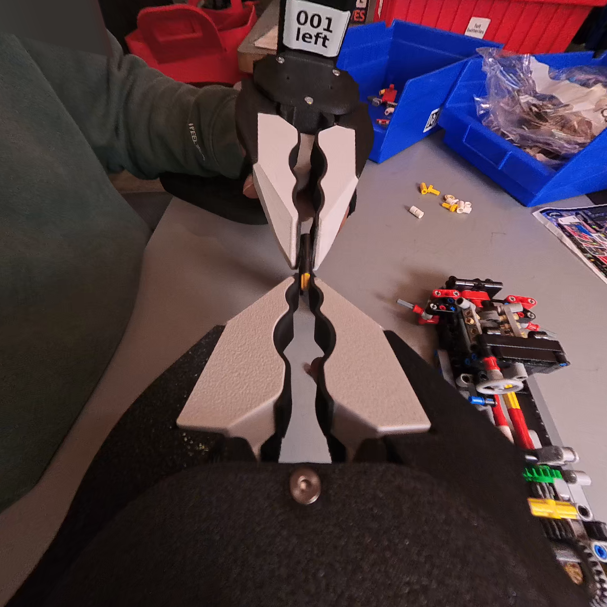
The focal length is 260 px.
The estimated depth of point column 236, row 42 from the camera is 64.7 cm.
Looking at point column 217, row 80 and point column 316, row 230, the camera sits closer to point column 316, row 230.
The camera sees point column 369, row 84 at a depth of 52.7 cm.
